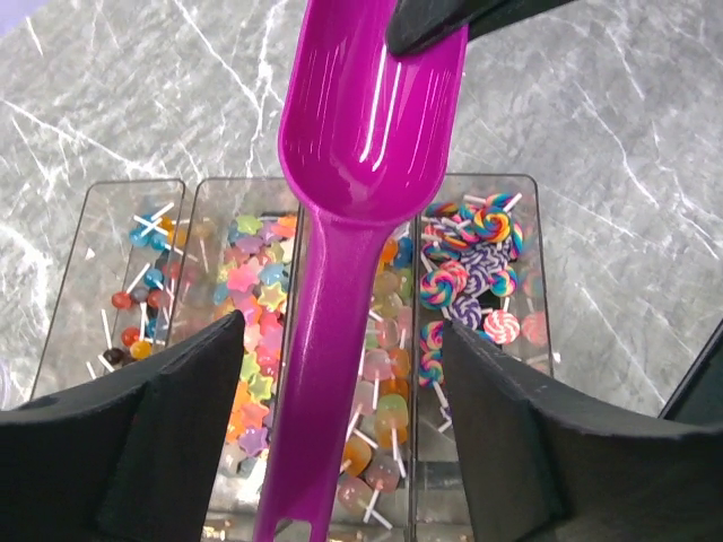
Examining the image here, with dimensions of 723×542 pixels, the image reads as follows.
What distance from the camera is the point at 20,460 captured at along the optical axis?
0.052 metres

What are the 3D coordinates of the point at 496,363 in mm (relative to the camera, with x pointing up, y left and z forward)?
(-20, -31, 101)

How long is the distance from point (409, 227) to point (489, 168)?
3.55 inches

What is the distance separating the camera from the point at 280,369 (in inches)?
12.40

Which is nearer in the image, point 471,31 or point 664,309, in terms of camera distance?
point 471,31

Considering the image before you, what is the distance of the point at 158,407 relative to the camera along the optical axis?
3.40 inches

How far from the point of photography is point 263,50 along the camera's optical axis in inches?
17.01

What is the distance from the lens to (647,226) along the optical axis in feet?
1.107

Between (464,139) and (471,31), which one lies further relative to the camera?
(464,139)

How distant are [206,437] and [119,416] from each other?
0.144 ft

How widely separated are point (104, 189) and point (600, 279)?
1.332 ft

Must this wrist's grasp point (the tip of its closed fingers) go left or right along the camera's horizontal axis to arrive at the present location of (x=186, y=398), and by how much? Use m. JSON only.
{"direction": "left", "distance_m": 0.033}

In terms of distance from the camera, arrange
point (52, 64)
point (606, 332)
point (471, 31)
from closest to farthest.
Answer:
point (471, 31) < point (606, 332) < point (52, 64)

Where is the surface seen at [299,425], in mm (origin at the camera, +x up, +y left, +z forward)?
(-45, 18, 131)

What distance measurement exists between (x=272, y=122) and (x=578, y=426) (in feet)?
1.281

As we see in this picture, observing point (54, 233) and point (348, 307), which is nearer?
point (348, 307)

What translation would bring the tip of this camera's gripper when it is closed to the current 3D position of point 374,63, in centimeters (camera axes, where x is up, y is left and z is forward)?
(10.3, -1.2, 3.0)

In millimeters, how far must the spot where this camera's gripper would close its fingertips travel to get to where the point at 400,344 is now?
168

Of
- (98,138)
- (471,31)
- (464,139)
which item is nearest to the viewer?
(471,31)

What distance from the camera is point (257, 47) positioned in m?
0.434

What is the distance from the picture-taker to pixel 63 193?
0.396 metres

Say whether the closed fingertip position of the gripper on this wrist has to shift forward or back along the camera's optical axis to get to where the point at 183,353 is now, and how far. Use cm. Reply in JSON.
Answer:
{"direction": "back", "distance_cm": 4.5}

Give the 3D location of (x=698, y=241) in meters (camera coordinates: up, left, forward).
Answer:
(0.025, -0.256, 0.330)

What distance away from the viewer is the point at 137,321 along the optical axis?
0.348 meters

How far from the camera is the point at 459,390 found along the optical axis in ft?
0.391

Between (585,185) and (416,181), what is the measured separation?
9.97 inches

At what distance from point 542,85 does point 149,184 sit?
35.5 centimetres
